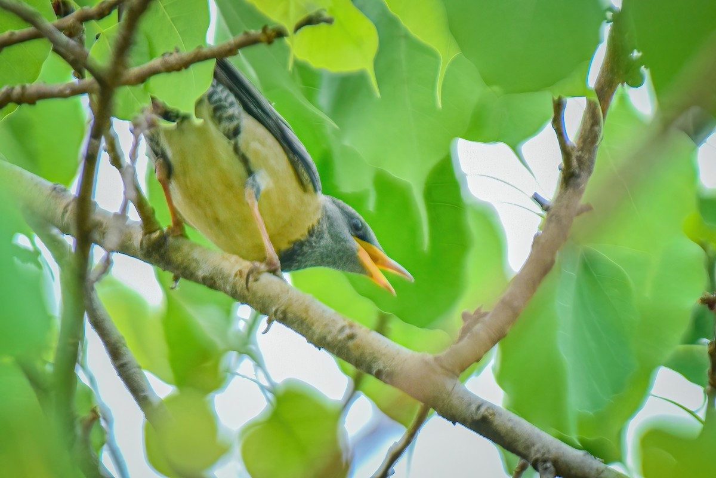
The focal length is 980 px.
Q: Can you tell how far the blurred leaf seen at (595,327) is from the camera (cm)? Answer in a sentence.
A: I'd estimate 56.4 centimetres.
Q: I'd like the distance from the camera to the tree branch seen at (554,217). (Unit: cm) Tell me briefly.
A: About 51.4 centimetres from the camera.
Q: Is the surface at (711,26) farther from the camera than the surface at (181,143), or is it the other way around? Answer in a sentence.
A: The surface at (181,143) is farther.
Q: The surface at (535,335) is less than 20 centimetres from camera, true?
A: no
Q: Find the distance between the surface at (217,263) and the camera. (Unit: cm) Tell me briefly.
A: Estimated at 62.6 centimetres.
